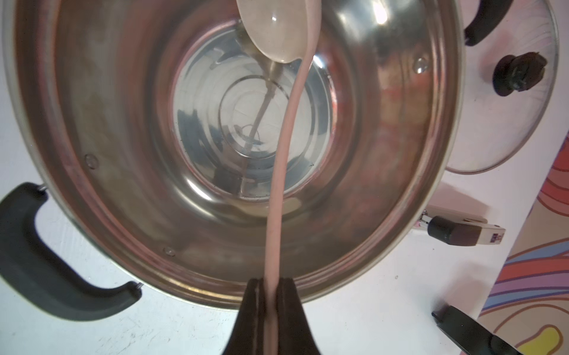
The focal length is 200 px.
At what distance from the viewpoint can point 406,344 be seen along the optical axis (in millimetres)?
347

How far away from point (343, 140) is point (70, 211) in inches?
9.18

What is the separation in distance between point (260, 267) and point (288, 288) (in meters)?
0.071

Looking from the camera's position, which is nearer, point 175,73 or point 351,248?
point 351,248

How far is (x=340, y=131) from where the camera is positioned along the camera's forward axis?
9.16 inches

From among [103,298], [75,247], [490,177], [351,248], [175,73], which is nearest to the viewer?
[103,298]

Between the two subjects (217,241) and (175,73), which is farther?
(175,73)

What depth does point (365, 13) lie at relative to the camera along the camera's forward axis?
160mm

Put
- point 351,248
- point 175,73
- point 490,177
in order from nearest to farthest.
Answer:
point 351,248 < point 175,73 < point 490,177

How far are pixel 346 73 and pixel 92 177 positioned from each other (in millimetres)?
228

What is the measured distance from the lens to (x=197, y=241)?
154 millimetres

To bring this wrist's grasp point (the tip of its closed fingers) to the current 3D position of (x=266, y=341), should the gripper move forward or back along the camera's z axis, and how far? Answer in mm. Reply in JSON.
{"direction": "back", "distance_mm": 24}

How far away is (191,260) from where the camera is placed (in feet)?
0.456

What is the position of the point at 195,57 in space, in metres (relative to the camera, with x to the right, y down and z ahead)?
(-0.083, -0.114, 0.204)

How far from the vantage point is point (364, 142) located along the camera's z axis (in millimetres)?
202

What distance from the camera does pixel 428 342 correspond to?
0.355 metres

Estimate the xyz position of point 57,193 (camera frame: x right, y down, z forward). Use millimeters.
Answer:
(-122, 9, 111)

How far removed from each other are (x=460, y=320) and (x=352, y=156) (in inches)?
12.47

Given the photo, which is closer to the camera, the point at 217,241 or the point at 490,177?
the point at 217,241

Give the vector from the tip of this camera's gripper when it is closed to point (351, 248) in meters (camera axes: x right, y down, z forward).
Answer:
(0.057, 0.001, 0.058)

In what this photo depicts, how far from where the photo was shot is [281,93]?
229 millimetres

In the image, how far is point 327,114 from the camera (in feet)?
0.778

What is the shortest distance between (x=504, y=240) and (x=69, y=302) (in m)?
0.563

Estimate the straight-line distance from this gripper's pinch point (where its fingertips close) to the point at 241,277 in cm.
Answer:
5.3

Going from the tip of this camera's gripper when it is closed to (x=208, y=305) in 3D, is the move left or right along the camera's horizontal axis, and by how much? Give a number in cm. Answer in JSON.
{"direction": "left", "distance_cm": 4.4}

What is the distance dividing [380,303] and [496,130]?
302mm

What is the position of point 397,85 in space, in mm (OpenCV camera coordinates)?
(101, -71, 166)
